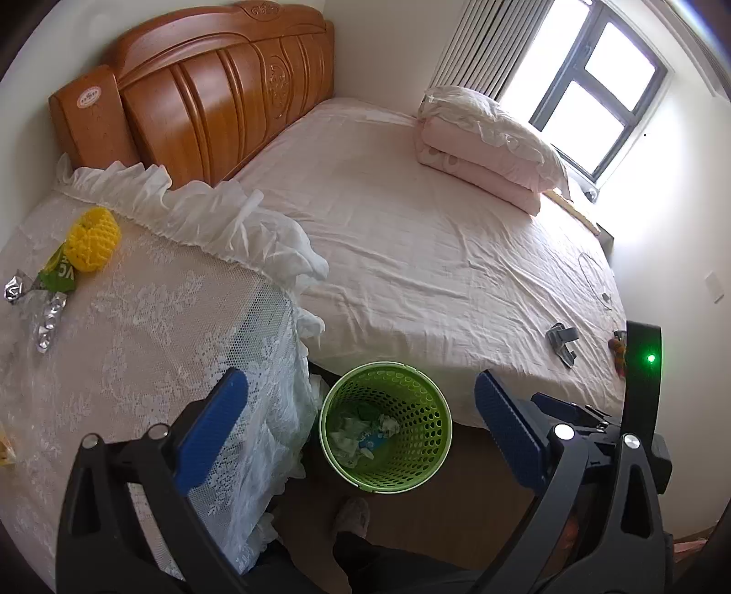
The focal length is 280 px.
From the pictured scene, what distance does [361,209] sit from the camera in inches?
33.12

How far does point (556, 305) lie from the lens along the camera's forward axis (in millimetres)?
855

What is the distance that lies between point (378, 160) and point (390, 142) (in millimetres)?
210

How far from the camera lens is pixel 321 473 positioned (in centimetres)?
85.4

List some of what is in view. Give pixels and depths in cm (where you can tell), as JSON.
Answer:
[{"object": "green bin", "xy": [389, 475], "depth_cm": 54.4}, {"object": "lace-covered counter", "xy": [137, 320]}, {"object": "window", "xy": [594, 87]}, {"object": "yellow foam net", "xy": [94, 245]}]

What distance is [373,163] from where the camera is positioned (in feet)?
3.304

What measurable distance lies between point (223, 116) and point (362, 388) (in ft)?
2.701

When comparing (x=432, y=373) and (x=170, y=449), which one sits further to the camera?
(x=432, y=373)

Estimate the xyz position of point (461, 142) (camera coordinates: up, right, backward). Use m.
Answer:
(0.616, 0.399, -0.949)

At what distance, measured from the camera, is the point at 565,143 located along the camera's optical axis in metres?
1.732

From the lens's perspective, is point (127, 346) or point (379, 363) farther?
point (379, 363)

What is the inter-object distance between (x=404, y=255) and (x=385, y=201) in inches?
9.13

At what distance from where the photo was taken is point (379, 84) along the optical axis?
1306mm

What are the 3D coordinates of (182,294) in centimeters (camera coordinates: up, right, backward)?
(0.3, -17.6, -23.9)

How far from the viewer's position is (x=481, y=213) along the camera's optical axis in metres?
1.019

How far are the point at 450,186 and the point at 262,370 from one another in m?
1.076

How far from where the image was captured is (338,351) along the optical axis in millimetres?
617

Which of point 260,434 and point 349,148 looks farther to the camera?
point 349,148
